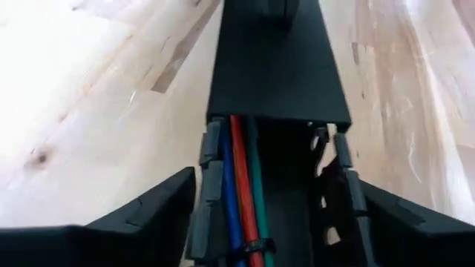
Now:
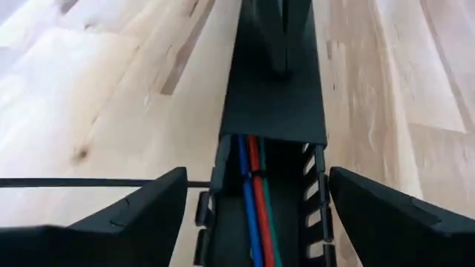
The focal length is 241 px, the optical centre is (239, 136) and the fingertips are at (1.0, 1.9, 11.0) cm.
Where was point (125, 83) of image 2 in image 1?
[110, 75]
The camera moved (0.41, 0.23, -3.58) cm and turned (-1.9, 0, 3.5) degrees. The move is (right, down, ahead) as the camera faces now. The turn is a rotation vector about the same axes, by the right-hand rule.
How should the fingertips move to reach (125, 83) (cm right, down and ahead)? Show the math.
In image 1: (110, 75)
Lens distortion: small
Without the rotation = (110, 75) rotated by (1.9, 0, -3.5) degrees = (105, 75)
Shift in x = 105 - 125 = -20 px
Pixels from centre = 105 - 239 = -134 px
Depth = (focal length · move right - pixels from centre · move ahead) / shift = (241 · 0.41 - (-134) · (-3.58)) / (-20) = (98.81 - 479.72) / (-20) = -380.91 / (-20) = 19.0 cm
Right of the camera = (x - centre x) · depth / focal length = (125 - 239) · 19.0 / 241 = -9.0 cm
Down from the camera = (y - centre y) · depth / focal length = (83 - 136) · 19.0 / 241 = -4.2 cm
Offset = (right, down, depth) - fingertips = (-9.0, -4.2, 19.0) - (1.0, 1.9, 11.0) = (-10.0, -6.1, 8.0) cm
Between the fingers? no
